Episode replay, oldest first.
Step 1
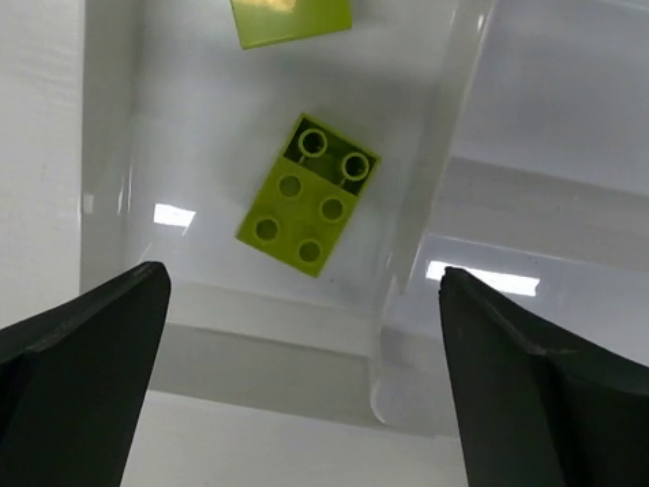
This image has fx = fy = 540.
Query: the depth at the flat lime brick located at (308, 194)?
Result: That's 7.1 inches.
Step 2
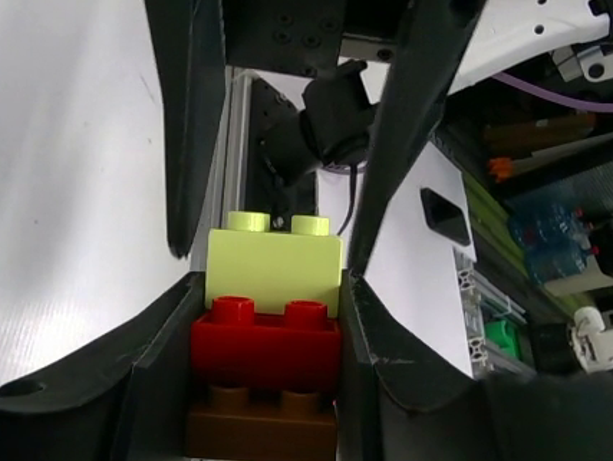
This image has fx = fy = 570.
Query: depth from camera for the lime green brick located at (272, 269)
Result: It's about 5.3 inches away.
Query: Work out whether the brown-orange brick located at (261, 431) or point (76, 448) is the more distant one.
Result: the brown-orange brick located at (261, 431)
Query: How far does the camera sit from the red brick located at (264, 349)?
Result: Depth: 4.7 inches.
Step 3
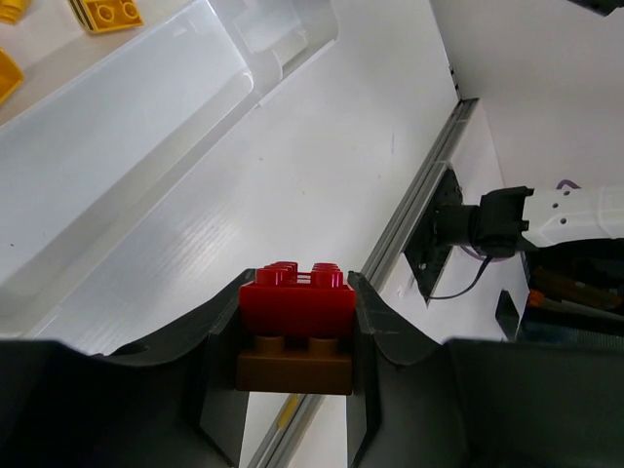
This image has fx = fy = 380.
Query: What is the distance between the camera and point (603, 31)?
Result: Looks like 21.6 inches.
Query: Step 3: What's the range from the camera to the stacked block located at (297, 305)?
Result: The camera is 4.2 inches from the stacked block located at (297, 305).
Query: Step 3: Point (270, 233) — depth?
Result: Roughly 14.3 inches from the viewpoint.
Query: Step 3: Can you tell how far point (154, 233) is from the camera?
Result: Looks like 11.0 inches.
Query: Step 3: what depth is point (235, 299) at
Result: It's about 4.4 inches away.
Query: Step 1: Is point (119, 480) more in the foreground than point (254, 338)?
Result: yes
